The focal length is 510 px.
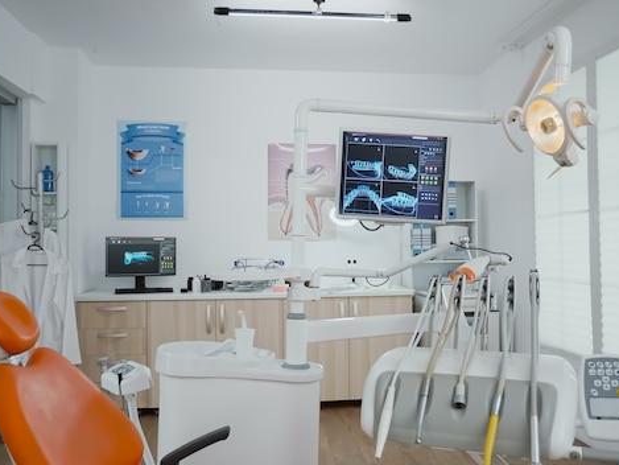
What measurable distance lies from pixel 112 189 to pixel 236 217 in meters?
1.01

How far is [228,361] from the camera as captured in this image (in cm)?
187

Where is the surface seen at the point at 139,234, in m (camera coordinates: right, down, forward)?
(-1.37, 0.02, 4.22)

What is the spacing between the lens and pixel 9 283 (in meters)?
3.32

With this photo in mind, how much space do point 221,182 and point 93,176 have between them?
1.00m

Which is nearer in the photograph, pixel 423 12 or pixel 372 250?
pixel 423 12

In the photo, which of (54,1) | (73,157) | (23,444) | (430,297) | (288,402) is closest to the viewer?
(23,444)

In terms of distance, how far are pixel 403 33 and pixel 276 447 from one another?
114 inches

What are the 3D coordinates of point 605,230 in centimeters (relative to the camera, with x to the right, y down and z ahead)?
(167, -1, 282)

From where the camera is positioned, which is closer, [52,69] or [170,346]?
[170,346]

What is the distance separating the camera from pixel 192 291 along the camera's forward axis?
12.8 ft

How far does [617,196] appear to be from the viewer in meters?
2.72

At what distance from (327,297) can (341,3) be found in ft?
6.57

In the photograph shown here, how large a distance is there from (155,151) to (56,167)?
0.73 metres

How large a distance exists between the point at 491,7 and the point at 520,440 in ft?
9.25

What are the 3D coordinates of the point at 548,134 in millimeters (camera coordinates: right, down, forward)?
(584, -240, 1230)

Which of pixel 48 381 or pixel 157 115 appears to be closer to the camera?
pixel 48 381

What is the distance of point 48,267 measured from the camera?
136 inches

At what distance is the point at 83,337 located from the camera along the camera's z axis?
3.66m

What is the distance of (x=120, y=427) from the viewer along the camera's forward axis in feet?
4.67

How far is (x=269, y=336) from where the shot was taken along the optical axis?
3.75m

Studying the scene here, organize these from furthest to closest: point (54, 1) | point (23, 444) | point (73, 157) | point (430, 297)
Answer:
1. point (73, 157)
2. point (54, 1)
3. point (430, 297)
4. point (23, 444)

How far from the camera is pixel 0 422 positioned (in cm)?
115
